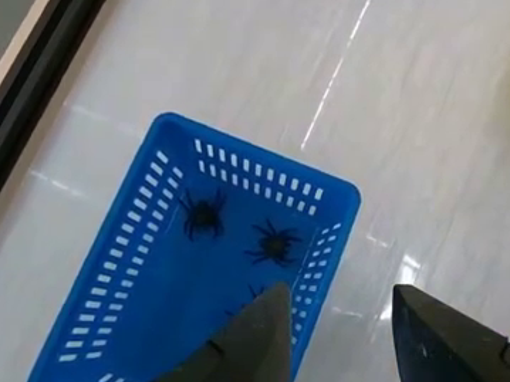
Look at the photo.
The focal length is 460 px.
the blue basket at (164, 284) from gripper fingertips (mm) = 188
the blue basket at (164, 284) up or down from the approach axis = down
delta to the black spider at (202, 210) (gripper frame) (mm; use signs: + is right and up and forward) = (-72, -33, 169)
